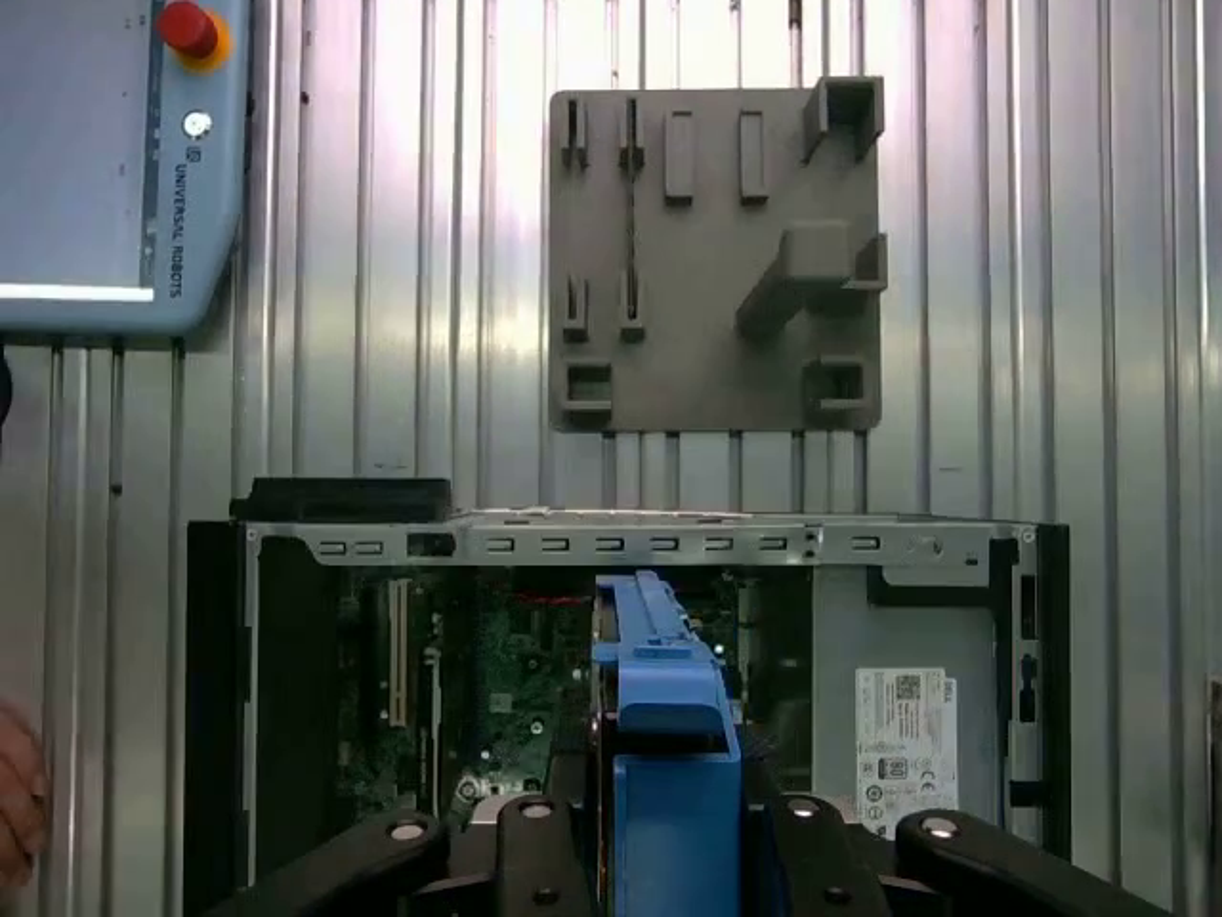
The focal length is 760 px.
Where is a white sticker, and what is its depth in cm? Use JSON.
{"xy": [905, 705], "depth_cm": 31.8}
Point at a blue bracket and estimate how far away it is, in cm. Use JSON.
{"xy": [676, 797], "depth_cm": 12.3}
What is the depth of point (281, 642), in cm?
34.6
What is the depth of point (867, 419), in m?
0.48
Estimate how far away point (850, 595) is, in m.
0.32
